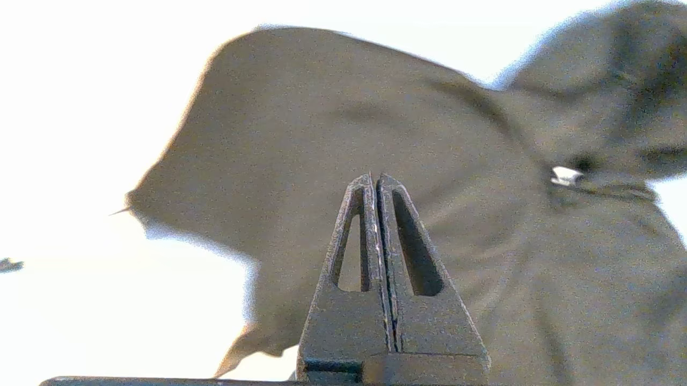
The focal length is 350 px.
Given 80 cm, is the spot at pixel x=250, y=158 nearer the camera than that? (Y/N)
Y
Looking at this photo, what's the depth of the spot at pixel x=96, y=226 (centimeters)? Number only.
32.6
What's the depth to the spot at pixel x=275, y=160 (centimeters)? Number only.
32.2
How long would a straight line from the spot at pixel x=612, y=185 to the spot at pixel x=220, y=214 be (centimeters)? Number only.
44.9
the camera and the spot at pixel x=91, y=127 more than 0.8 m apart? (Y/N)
N
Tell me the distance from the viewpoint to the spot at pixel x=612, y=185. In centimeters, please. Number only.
41.8
